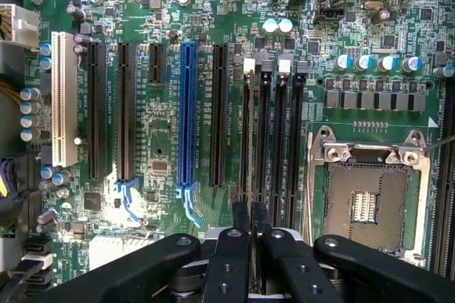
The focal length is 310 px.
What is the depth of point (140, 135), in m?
0.205
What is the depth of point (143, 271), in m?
0.086
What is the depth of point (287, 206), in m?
0.199
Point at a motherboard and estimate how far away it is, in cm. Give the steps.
Position in the image: (196, 96)
Endpoints: (25, 120), (444, 101)
Size in pixels = sqrt((444 - 25)^2 + (120 - 101)^2) = 419 px
Actual size ≈ 26.7 cm
Distance = focal length * actual size / size in pixels = 310 * 26.7 / 419 = 19.8 cm
